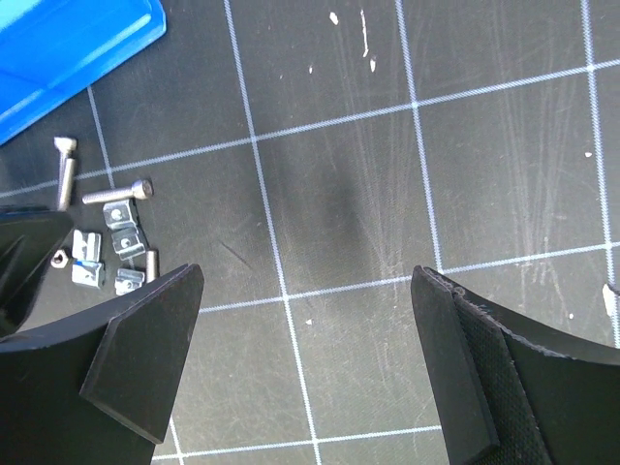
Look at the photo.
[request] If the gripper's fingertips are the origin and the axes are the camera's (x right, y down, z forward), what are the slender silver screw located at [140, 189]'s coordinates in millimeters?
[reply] (-112, -47, 106)
